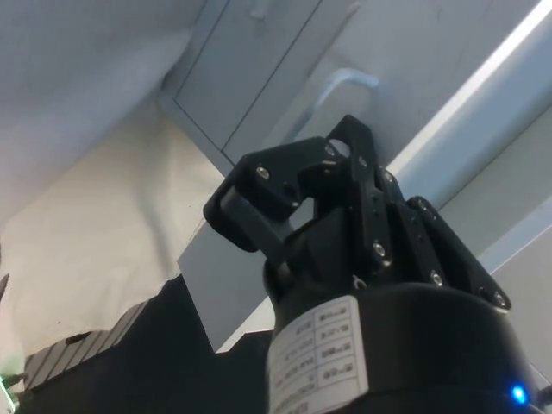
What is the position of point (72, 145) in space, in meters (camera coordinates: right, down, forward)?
(-0.188, -0.065, 0.483)

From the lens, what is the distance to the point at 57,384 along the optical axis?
1039 mm

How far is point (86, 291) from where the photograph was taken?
0.81 meters

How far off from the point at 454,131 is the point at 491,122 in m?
0.03

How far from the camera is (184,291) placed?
1178 mm

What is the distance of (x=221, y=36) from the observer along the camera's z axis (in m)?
0.49

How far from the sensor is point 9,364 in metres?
0.70

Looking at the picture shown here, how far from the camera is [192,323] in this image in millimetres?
1227

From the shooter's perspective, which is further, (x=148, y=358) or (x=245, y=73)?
(x=148, y=358)

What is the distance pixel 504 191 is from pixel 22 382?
0.72 metres

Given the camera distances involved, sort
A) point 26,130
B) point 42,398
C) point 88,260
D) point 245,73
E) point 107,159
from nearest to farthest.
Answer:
point 26,130, point 245,73, point 107,159, point 88,260, point 42,398

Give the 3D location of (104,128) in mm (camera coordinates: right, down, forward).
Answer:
(-160, -81, 488)

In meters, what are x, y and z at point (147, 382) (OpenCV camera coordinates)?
(-0.280, 0.357, 1.133)

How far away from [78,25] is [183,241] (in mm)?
536

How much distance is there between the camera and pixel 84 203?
0.61 m

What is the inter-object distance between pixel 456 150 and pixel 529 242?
0.275ft

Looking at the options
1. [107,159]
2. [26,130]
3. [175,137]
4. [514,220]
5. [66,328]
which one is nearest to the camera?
[514,220]

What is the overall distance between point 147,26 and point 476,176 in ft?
0.98

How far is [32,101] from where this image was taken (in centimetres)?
43.0

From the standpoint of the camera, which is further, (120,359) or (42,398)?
(120,359)

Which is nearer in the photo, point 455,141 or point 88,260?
point 455,141

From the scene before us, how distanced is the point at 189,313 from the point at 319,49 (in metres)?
0.93

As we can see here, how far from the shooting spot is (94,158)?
0.55 metres
